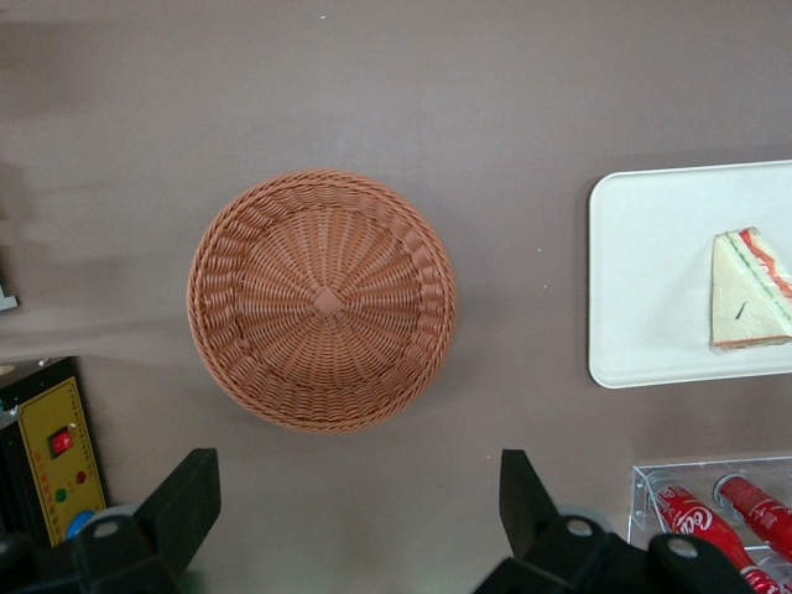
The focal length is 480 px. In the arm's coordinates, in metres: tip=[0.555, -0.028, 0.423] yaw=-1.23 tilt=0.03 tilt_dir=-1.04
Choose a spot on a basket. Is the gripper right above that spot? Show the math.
Basket: at (324, 301)
Where the gripper would land: (377, 292)
Error right in the picture: about -0.062 m
Error up in the picture: about -0.009 m
Picture right, in the arm's axes = (cos(yaw), sin(yaw)) = (cos(-1.23), sin(-1.23)) = (0.334, -0.942)
Picture up, in the arm's axes = (-sin(yaw), cos(yaw)) = (0.942, 0.334)
Move = error right * picture right + error up * picture up = -0.062 * (0.334, -0.942) + (-0.009) * (0.942, 0.334) = (-0.029, 0.055) m
New position = tip + move = (0.555, -0.028) + (-0.029, 0.055) = (0.526, 0.027) m
Length of the move = sqrt((-0.029)^2 + 0.055^2) = 0.062 m
Lined up (within 0.02 m)? 0.062 >= 0.02, so no
